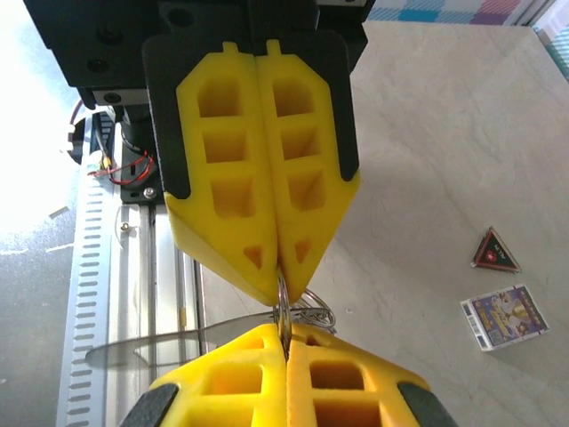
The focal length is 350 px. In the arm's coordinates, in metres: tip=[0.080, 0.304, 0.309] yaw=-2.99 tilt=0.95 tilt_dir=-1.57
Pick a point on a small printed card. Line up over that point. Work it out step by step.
Small printed card: pixel (504, 318)
Where the gripper would land: (228, 382)
Offset right in the image ≈ 0.319 m
Offset up in the image ≈ 0.067 m
Image right, in the arm's axes = (cos(yaw), sin(yaw)) = (cos(-2.99), sin(-2.99)) = (-0.989, -0.151)
Image up, in the arm's axes = (-sin(yaw), cos(yaw)) = (0.151, -0.989)
Move = offset right * image right + offset up * image up = 0.319 * (-0.989, -0.151) + 0.067 * (0.151, -0.989) = (-0.305, -0.114) m
New position = tip + move = (0.080, 0.304) + (-0.305, -0.114) = (-0.225, 0.190) m
Length of the move = sqrt((-0.305)^2 + (-0.114)^2) = 0.326 m
Lined up before the move (within 0.02 m)? 0.326 >= 0.02, so no
